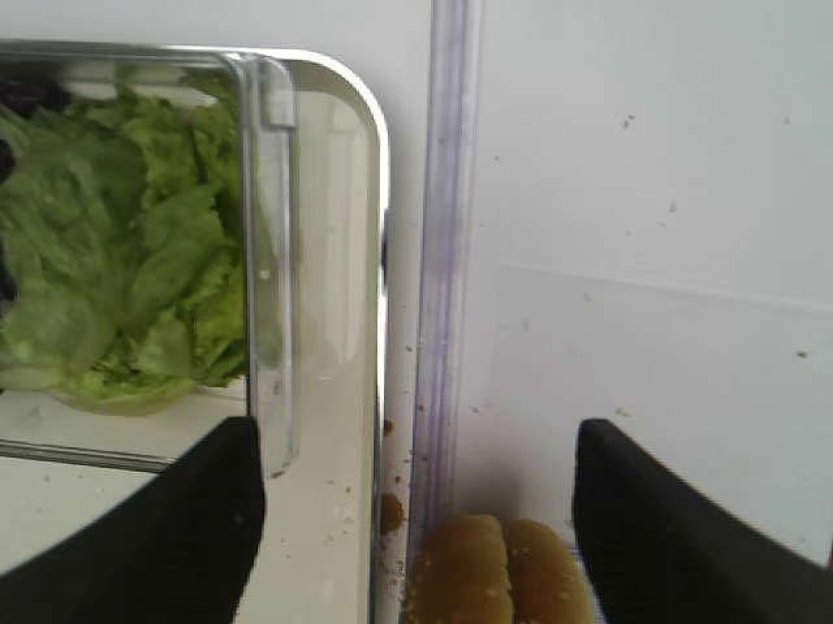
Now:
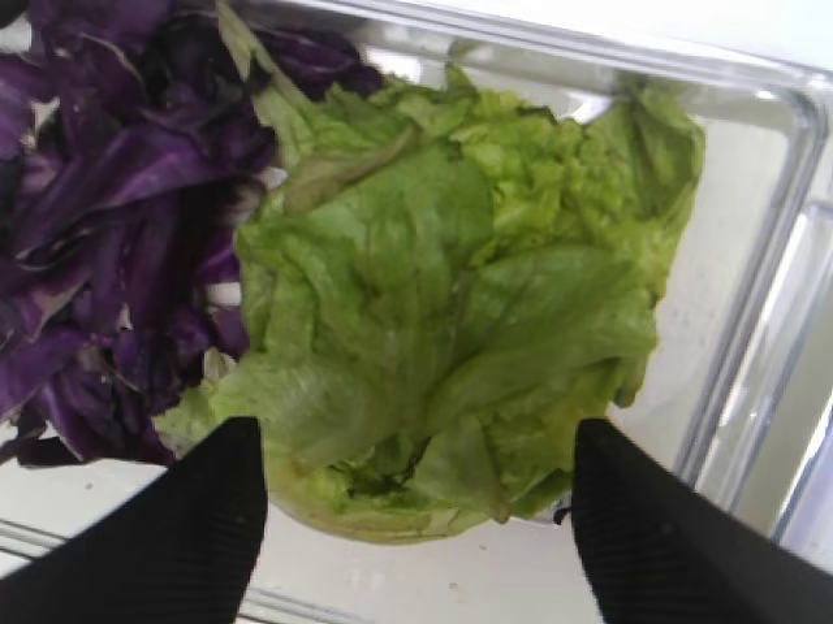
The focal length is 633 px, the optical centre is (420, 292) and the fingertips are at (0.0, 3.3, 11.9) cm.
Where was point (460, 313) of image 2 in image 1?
[140, 240]
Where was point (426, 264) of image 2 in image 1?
[90, 205]
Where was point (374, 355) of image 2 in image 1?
[77, 272]
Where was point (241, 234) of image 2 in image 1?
out of view
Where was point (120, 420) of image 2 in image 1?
out of view
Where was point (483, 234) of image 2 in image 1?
[135, 184]
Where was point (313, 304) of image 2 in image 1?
[34, 246]
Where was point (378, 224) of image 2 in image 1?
[48, 181]
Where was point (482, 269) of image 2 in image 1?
[150, 210]
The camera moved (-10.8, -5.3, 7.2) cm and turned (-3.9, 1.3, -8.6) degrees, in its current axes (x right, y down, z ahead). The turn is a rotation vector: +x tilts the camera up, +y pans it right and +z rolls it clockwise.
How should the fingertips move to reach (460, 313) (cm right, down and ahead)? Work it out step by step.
In image 1: (140, 240)
Lens distortion: small
Without the rotation = (140, 240) rotated by (3.9, -1.3, 8.6) degrees = (134, 152)
Parallax in x = 134 - 460 = -326 px
Pixels from centre = 134 - 420 = -286 px
Depth = (focal length * move right - pixels from centre * move ahead) / parallax = (633 * (-10.8) - (-286) * 7.2) / (-326) = (-6836.4 - (-2059.2)) / (-326) = -4777.2 / (-326) = 14.7 cm
Right of the camera = (x - centre x) * depth / focal length = (460 - 420) * 14.7 / 633 = 0.9 cm
Down from the camera = (y - centre y) * depth / focal length = (313 - 292) * 14.7 / 633 = 0.5 cm
Offset = (right, down, depth) - fingertips = (0.9, 0.5, 14.7) - (0.0, 3.3, 11.9) = (0.9, -2.8, 2.8) cm
Between the fingers? no
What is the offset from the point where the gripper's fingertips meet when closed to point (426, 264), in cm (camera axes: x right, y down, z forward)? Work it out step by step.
In image 1: (90, 205)
Lens distortion: small
Without the rotation = (90, 205) rotated by (3.9, -1.3, 8.6) degrees = (87, 108)
Parallax in x = 87 - 426 = -339 px
Pixels from centre = 87 - 420 = -333 px
Depth = (focal length * move right - pixels from centre * move ahead) / parallax = (633 * (-10.8) - (-333) * 7.2) / (-339) = (-6836.4 - (-2397.6)) / (-339) = -4438.8 / (-339) = 13.1 cm
Right of the camera = (x - centre x) * depth / focal length = (426 - 420) * 13.1 / 633 = 0.1 cm
Down from the camera = (y - centre y) * depth / focal length = (264 - 292) * 13.1 / 633 = -0.6 cm
Offset = (right, down, depth) - fingertips = (0.1, -0.6, 13.1) - (0.0, 3.3, 11.9) = (0.1, -3.9, 1.2) cm
Between the fingers? no
